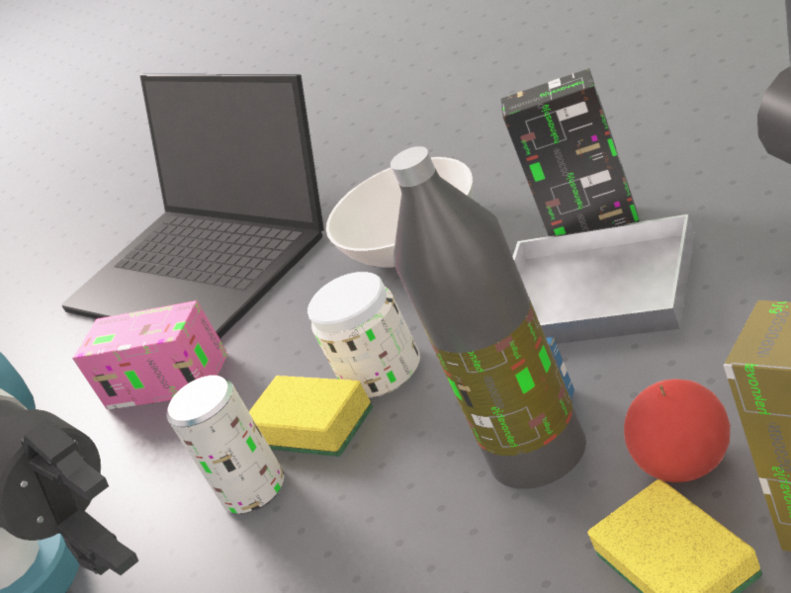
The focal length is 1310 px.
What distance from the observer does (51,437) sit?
33.66 inches

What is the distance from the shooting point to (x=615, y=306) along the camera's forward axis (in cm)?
125.9

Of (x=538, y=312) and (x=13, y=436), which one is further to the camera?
(x=538, y=312)

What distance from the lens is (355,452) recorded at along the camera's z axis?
123.8 centimetres

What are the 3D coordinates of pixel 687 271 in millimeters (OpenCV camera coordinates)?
(281, -24, 1261)

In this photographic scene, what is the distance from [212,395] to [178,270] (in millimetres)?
488

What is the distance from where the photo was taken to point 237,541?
3.936ft

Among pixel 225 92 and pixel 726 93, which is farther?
pixel 225 92

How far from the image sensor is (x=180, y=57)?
7.555 feet

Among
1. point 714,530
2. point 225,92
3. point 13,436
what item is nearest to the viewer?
point 13,436

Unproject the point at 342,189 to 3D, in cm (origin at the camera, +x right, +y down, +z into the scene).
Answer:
(-6.8, -13.7, 167.4)

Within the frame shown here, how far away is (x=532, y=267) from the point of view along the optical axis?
4.482ft

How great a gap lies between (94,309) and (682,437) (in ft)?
2.89

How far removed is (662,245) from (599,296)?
0.290 ft

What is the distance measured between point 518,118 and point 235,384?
416 mm

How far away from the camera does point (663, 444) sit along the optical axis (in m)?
1.01

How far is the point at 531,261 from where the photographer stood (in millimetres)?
1376
